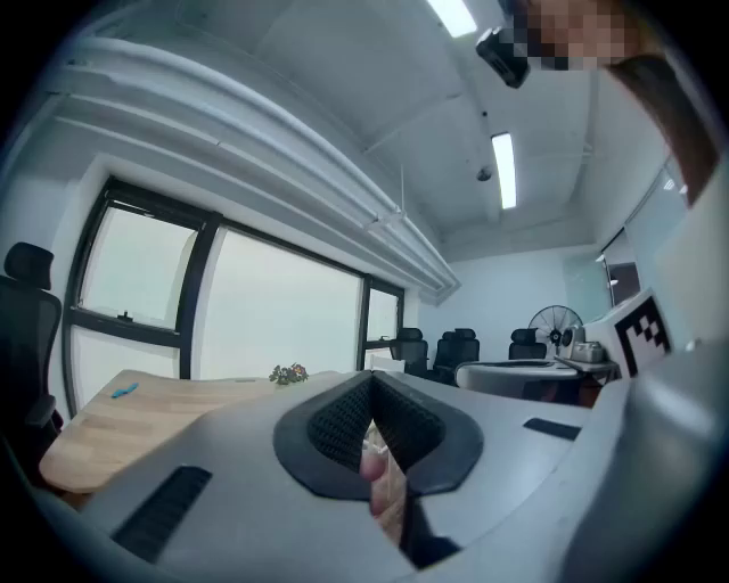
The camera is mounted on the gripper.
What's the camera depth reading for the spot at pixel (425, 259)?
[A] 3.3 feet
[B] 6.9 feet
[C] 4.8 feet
[B] 6.9 feet
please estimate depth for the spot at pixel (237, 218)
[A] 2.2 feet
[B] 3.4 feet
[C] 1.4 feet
[B] 3.4 feet
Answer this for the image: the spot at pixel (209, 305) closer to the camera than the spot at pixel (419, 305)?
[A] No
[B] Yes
[B] Yes
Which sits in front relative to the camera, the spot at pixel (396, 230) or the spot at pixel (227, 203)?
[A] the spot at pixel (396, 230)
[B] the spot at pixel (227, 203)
[B] the spot at pixel (227, 203)
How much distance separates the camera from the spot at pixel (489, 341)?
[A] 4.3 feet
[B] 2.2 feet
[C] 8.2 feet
[C] 8.2 feet
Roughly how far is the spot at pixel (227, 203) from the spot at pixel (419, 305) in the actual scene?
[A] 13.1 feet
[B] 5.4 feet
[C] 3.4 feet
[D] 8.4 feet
[D] 8.4 feet
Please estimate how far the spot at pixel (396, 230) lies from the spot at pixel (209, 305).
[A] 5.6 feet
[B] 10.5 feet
[A] 5.6 feet
